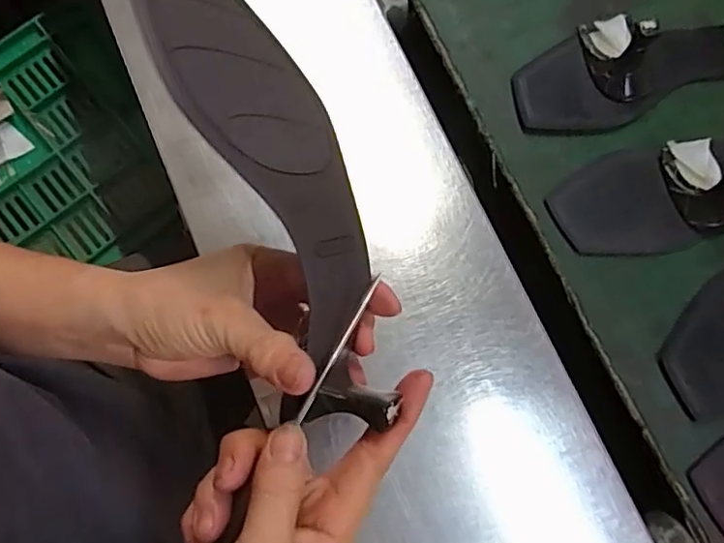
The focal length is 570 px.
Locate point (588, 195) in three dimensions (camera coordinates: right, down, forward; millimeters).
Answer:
(172, -58, 439)

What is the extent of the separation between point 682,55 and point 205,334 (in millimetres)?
443

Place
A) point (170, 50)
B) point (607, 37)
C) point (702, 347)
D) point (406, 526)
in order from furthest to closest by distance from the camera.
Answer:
point (607, 37), point (702, 347), point (406, 526), point (170, 50)

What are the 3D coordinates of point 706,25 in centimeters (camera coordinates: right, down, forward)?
(28.9, -20.7, 48.7)

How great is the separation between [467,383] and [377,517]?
0.333ft

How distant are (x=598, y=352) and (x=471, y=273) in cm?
11.0

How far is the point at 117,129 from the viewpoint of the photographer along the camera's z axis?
66.6cm

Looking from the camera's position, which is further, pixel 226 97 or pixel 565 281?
pixel 565 281

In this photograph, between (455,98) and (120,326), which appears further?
(455,98)

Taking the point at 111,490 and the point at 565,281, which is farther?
the point at 565,281

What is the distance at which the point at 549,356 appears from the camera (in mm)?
388

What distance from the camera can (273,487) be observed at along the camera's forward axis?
0.808 feet

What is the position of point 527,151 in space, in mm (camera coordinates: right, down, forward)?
(128, -93, 444)

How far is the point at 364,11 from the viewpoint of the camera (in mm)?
441

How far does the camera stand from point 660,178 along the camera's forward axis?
44.4 centimetres

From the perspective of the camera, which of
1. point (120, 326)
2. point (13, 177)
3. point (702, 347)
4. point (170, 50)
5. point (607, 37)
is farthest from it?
point (13, 177)

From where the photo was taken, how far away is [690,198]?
1.424ft

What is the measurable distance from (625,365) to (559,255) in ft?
0.296

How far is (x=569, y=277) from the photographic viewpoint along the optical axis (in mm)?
424

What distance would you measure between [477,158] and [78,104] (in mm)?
488

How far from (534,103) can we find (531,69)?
0.031 meters

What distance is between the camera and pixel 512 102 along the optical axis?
45.1 centimetres

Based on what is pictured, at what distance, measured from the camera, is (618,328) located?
0.417 m
